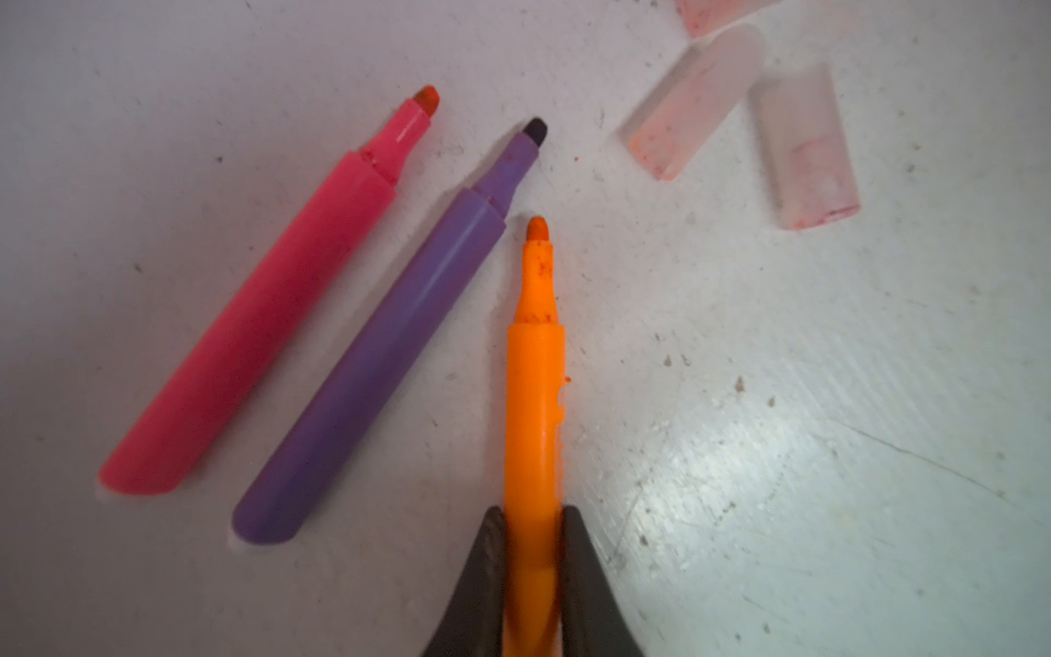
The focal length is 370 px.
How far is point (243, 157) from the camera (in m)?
0.10
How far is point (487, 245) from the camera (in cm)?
9.3
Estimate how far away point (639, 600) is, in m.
0.10
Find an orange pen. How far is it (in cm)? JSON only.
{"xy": [534, 364], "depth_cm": 8.6}
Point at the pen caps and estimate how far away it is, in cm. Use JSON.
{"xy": [685, 108], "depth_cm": 9.5}
